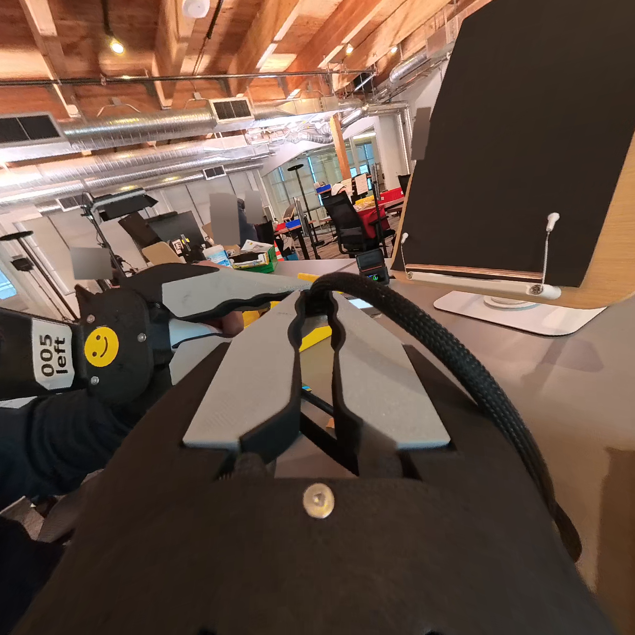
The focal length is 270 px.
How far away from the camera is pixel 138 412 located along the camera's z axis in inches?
6.57

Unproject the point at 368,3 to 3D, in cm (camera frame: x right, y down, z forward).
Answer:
(68.7, -424.9, 360.5)

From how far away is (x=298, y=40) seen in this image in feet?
14.350

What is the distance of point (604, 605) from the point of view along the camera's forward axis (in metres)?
0.154

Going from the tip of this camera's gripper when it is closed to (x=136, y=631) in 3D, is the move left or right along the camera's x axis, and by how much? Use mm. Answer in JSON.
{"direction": "left", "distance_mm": 24}

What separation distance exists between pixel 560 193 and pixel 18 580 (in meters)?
0.671

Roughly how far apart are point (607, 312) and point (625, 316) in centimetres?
1.9

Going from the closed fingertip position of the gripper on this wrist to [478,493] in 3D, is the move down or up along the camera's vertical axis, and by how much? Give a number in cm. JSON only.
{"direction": "down", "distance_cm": 5.0}

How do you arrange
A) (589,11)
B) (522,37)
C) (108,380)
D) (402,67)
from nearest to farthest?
(108,380) → (589,11) → (522,37) → (402,67)

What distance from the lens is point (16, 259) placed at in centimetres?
499.2

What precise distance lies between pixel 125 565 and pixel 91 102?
6.056 metres

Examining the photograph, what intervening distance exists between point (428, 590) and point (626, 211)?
15.64 inches

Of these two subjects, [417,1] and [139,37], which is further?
[417,1]

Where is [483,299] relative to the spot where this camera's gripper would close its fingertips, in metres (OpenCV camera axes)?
(0.311, -0.020, 0.345)

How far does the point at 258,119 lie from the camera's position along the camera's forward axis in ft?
15.603

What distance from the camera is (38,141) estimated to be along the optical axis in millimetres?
3153

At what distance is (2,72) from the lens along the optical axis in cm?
315.7

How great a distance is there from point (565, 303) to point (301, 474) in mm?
350

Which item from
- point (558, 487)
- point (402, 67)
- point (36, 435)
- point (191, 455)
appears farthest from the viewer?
point (402, 67)

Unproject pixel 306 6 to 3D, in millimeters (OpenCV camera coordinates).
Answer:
(-149, -4310, 3696)

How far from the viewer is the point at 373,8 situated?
357.6 centimetres

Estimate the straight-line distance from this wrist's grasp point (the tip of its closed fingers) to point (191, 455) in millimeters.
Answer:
107

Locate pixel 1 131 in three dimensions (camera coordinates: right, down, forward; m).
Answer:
(-3.539, -2.089, 2.987)

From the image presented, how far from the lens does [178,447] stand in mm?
62

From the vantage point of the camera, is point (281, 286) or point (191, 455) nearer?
point (191, 455)

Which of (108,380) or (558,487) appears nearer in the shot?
(108,380)

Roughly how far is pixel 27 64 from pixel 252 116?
8.965 feet
